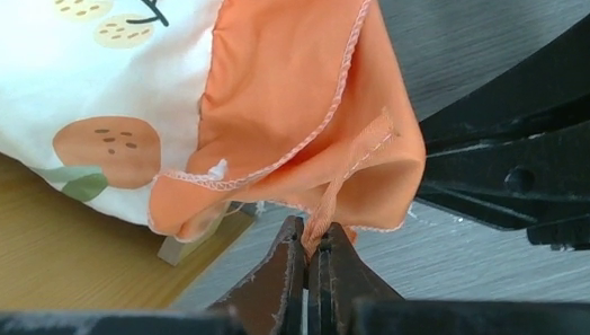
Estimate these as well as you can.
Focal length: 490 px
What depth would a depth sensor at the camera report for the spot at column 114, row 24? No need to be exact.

16 centimeters

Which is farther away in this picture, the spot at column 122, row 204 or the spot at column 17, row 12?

the spot at column 122, row 204

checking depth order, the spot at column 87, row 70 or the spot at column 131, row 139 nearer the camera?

the spot at column 87, row 70

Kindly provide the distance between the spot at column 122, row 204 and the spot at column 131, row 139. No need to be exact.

3 centimeters

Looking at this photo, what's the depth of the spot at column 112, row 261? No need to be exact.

20 centimeters

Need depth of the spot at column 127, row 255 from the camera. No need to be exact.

21 centimeters

